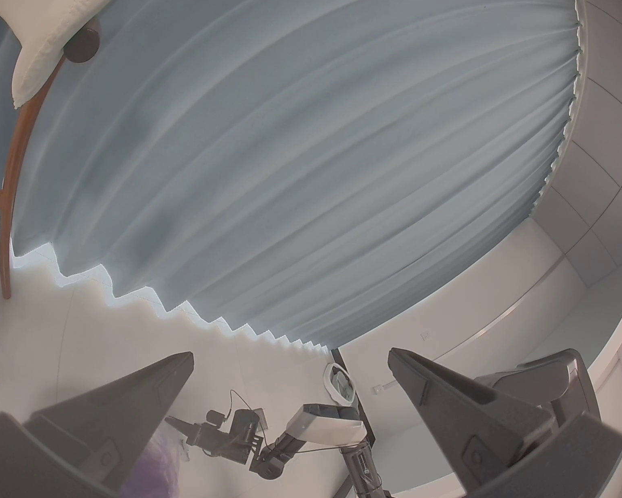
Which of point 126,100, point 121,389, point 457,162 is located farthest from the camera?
point 457,162

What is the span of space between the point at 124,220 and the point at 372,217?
0.779m

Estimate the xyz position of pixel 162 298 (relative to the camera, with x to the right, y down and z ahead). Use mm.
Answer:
(-561, 189, 667)

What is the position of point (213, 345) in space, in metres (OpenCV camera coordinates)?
(-0.454, 0.460, 0.872)

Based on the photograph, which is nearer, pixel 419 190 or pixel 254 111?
pixel 254 111

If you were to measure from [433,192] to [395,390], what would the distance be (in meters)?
1.873

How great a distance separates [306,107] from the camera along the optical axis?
0.402 metres

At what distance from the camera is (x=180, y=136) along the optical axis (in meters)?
0.336

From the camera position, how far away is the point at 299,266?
30.09 inches

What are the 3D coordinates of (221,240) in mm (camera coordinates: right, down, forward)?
(-283, -28, 624)

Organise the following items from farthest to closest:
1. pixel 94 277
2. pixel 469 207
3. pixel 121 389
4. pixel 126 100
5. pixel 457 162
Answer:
pixel 469 207 → pixel 457 162 → pixel 94 277 → pixel 126 100 → pixel 121 389

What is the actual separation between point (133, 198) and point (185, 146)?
0.615ft

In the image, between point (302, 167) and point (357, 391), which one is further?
point (357, 391)

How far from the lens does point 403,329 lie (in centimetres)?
192.3

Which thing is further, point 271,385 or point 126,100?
point 271,385

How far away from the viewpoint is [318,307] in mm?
1145

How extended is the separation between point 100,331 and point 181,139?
0.638 m

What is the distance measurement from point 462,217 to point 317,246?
847 mm

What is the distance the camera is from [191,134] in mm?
349

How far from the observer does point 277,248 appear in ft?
2.434

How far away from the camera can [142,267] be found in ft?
1.566

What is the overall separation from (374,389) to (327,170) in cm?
209.0

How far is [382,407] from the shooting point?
1.692m
